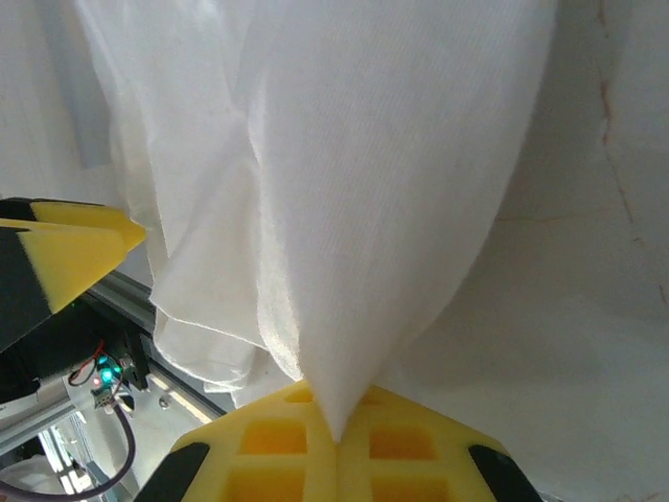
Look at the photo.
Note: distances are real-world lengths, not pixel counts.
(1) Please determine how far apart pixel (292, 440) and pixel (632, 374) are.
Solution: 8.6 centimeters.
(2) Need depth of pixel (514, 416) from the camera.
Solution: 12.7 centimeters.
(3) quick check: pixel (319, 366) or pixel (592, 306) closer to cam?
Solution: Pixel (319, 366).
(4) depth from camera for pixel (579, 434)
Solution: 11.4 centimeters.
(5) Find the depth of pixel (632, 374).
Solution: 10.0 centimeters.
(6) how far away is pixel (107, 96) from the camera in this shot
Solution: 22.9 centimeters.
(7) Is pixel (292, 440) at less than 10 centimeters from the camera?
Solution: Yes.
